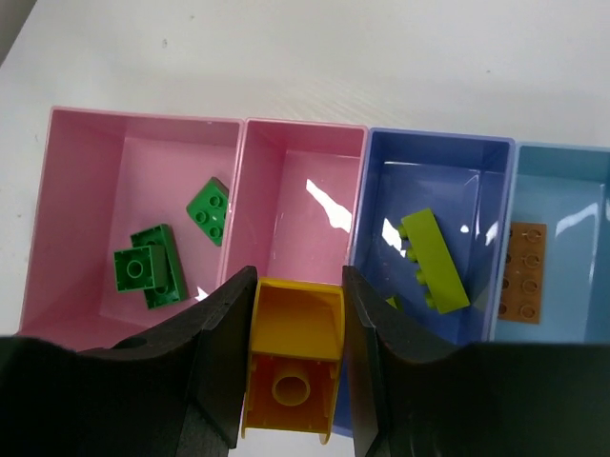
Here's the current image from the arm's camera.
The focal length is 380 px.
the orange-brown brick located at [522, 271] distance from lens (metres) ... 0.233
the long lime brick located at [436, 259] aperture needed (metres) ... 0.020
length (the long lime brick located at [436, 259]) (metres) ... 0.063
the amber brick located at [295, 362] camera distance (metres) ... 0.131
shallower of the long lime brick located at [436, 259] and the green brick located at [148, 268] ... long lime brick
